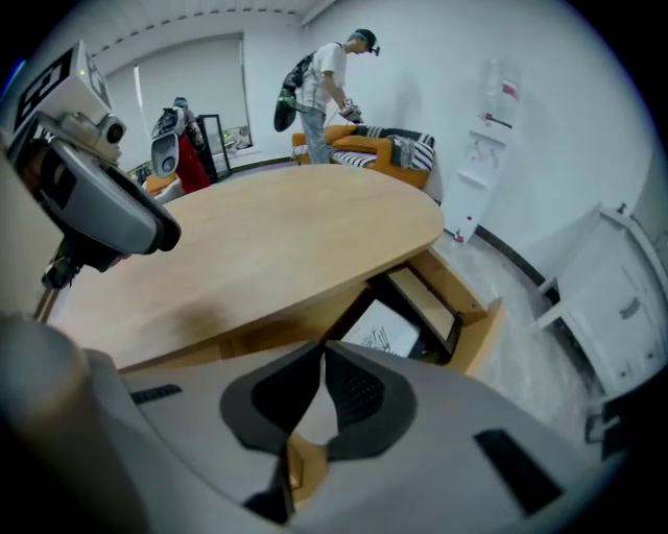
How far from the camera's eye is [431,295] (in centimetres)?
24.7

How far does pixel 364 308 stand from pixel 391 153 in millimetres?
1094

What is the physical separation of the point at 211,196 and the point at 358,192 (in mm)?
354

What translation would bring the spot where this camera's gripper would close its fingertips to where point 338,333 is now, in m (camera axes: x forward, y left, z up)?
(0.105, -0.026, -0.041)

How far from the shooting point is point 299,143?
1818 millimetres

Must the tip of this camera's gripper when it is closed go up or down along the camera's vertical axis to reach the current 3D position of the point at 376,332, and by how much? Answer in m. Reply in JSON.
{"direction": "down", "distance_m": 0.038}

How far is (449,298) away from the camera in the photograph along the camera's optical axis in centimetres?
23.6

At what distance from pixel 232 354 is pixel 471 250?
4.548ft

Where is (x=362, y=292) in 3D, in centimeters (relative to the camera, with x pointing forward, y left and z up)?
(26.2, -6.4, -4.4)

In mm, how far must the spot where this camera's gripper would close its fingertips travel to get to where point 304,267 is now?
77

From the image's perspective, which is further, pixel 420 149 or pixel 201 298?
pixel 420 149

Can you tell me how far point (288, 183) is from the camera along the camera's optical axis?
35.1cm

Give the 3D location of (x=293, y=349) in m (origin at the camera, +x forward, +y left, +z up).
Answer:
(0.094, 0.020, -0.054)

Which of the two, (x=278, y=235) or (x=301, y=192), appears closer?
(x=278, y=235)

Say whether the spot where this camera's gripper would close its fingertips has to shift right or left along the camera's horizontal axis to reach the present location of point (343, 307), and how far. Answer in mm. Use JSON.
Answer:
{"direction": "right", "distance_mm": 36}

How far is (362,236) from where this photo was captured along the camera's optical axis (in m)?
0.199

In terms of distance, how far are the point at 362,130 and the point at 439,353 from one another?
7.254 feet

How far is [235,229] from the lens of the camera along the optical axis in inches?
8.35

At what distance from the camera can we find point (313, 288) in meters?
0.143

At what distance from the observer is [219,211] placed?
0.260m

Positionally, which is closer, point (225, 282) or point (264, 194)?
point (225, 282)

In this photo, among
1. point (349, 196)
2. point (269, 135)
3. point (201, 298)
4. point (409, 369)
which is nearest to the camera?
point (409, 369)

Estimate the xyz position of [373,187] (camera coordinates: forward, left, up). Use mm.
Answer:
(338, -112, 187)

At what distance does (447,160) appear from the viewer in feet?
3.291

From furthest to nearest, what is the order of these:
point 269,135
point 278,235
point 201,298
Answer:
point 269,135
point 278,235
point 201,298

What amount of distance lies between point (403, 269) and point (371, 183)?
0.760 ft

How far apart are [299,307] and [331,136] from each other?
201.1cm
